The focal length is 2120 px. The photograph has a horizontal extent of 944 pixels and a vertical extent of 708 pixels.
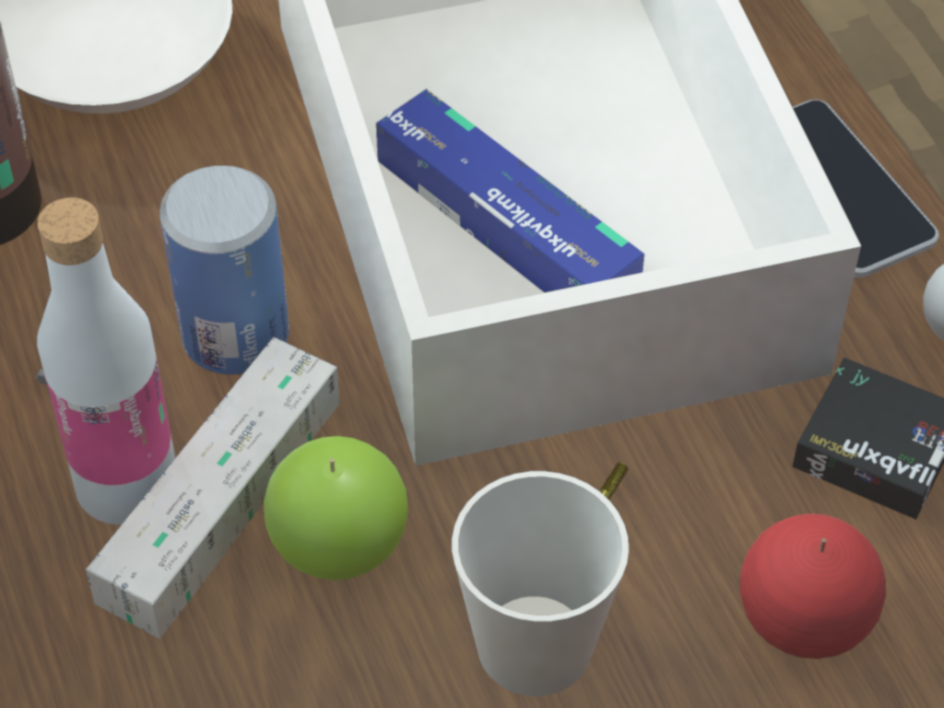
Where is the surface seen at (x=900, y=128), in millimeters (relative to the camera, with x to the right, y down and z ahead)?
(497, -262, 2458)

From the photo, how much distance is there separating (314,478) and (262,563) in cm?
8.1

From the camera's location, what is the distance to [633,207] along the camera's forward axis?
136.1 cm

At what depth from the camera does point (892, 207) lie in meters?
1.354

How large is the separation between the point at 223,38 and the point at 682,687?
21.13 inches

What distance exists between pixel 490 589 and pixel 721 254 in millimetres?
299

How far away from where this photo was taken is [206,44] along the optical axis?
4.677 ft

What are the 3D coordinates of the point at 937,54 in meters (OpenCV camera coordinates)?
(0.556, -0.358, 2.532)

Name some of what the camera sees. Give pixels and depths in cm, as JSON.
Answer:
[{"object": "box", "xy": [500, 198], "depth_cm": 131.4}]

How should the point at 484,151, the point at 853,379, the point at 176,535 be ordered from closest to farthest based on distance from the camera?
the point at 176,535
the point at 853,379
the point at 484,151

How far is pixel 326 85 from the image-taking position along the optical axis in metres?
1.280

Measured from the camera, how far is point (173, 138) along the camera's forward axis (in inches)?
55.14

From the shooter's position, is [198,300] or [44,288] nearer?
[198,300]

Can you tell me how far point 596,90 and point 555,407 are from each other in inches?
11.24

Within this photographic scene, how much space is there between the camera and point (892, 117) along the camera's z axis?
2469mm

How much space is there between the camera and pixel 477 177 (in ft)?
4.348

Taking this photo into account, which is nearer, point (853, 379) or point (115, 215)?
point (853, 379)

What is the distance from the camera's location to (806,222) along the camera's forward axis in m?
1.231
